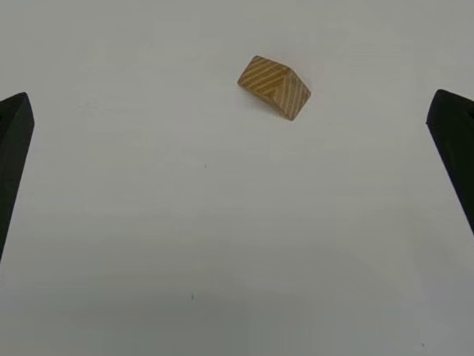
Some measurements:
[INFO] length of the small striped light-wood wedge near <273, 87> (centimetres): 4.8
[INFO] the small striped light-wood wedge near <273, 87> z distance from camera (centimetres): 36.5
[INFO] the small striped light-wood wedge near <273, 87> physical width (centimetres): 2.9
